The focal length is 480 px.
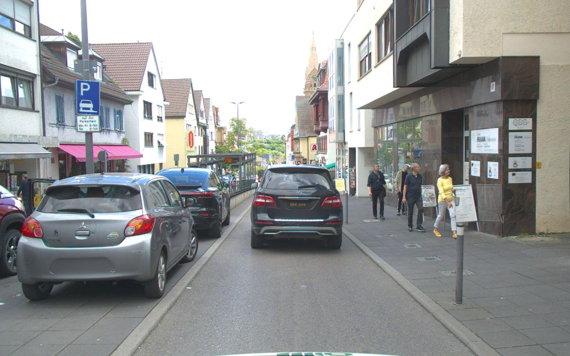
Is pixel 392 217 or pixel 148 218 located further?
pixel 392 217

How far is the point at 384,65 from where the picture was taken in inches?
688

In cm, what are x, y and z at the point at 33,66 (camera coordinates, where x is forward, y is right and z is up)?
(2396, -1282, 516)

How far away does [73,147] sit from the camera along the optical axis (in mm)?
27339

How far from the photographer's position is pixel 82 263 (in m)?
5.39

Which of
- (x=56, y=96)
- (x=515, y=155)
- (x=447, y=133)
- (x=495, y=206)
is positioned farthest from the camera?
(x=56, y=96)

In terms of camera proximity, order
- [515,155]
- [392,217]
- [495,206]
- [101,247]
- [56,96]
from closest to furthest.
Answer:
[101,247]
[515,155]
[495,206]
[392,217]
[56,96]

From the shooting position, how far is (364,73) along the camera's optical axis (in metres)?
22.7

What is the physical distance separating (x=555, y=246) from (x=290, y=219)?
4823mm

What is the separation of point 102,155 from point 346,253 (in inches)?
818

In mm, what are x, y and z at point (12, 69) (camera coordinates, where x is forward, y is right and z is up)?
(22360, -12933, 4711)

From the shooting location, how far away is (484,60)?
417 inches

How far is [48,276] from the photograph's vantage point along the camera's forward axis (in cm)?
537

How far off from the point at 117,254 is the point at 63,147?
23.4 meters

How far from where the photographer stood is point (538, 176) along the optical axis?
10260 millimetres

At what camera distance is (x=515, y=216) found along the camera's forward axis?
10291 millimetres

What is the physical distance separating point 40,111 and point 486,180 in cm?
2223

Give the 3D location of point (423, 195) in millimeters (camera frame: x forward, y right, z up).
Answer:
(12280, 3427, -509)

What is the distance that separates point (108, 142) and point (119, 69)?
34.6ft

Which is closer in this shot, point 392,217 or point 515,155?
point 515,155

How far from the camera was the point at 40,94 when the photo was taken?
24692 millimetres

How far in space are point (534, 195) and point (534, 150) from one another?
912mm
